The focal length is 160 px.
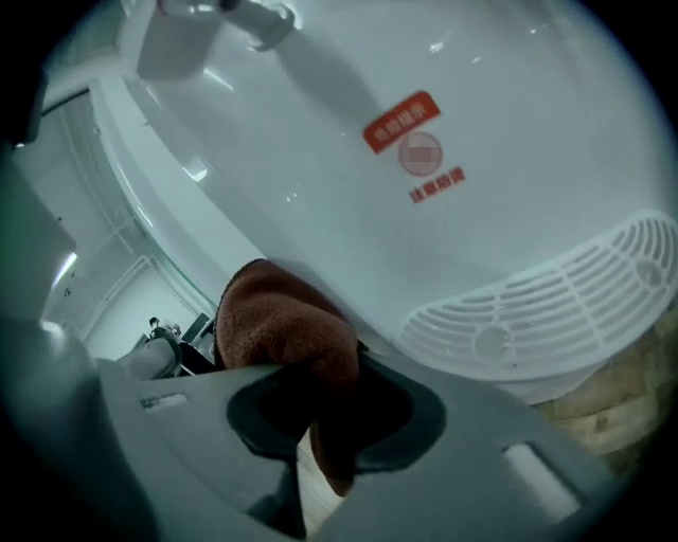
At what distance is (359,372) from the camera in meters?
0.083

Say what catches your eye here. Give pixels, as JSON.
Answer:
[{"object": "tall white plastic water dispenser", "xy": [318, 212]}, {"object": "red warning sticker", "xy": [403, 120]}, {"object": "bunched reddish-brown terry cloth", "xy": [278, 318]}, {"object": "round white slotted drip grille", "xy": [551, 302]}]

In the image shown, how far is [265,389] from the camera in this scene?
5.6 centimetres

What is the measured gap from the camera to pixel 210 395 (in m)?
0.042

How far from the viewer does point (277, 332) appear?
7.4cm

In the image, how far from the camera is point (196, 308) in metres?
2.906
